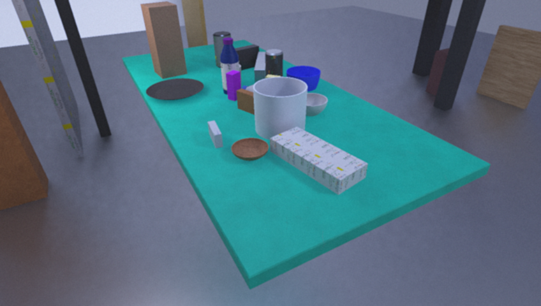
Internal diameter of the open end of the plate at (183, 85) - 7 inches
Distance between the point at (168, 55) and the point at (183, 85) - 5 inches
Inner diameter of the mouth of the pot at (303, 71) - 4 inches
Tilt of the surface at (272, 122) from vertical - 1 deg
